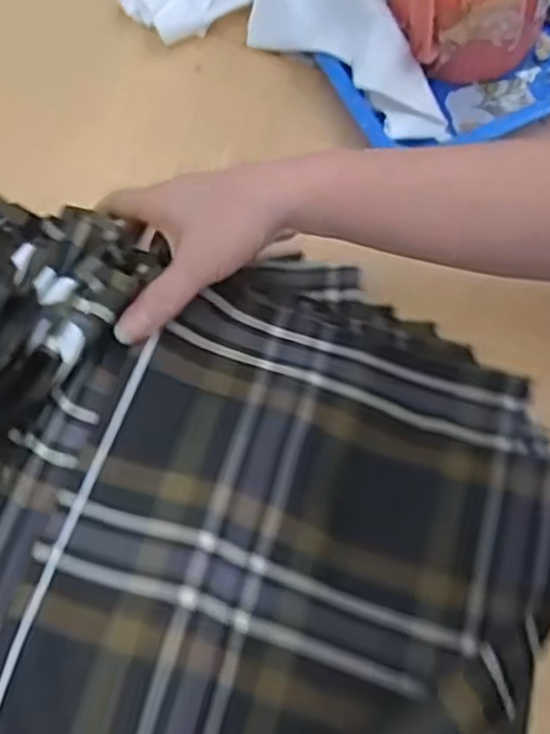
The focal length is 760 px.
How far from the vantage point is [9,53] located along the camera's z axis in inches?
29.01

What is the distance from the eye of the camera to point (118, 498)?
1.221 feet

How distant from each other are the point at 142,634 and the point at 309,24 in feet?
1.372

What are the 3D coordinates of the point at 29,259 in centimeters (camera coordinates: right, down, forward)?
(-12.8, -5.7, 40.2)

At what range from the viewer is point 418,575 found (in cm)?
39.3

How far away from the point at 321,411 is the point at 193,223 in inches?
4.82

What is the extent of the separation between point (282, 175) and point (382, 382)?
133 millimetres

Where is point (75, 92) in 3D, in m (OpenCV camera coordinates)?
(-0.161, -0.225, 0.619)

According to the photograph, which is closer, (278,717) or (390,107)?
(278,717)

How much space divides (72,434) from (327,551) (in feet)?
0.469

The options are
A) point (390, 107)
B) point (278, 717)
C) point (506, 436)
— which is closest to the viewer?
point (278, 717)

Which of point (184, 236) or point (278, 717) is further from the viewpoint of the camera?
point (184, 236)

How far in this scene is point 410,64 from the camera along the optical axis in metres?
0.499

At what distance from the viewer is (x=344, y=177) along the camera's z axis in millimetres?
379

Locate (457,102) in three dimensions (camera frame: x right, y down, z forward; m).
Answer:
(0.130, -0.189, 0.531)

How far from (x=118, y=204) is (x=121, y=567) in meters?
0.207

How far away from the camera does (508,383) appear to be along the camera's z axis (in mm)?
443

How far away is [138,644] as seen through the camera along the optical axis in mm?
341

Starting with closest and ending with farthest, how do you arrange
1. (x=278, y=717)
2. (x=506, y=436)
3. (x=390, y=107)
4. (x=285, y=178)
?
(x=278, y=717) < (x=285, y=178) < (x=506, y=436) < (x=390, y=107)

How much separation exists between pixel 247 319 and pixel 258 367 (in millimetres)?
35

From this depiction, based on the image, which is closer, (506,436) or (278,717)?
(278,717)

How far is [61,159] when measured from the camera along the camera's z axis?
0.641m

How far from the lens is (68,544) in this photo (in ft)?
1.175
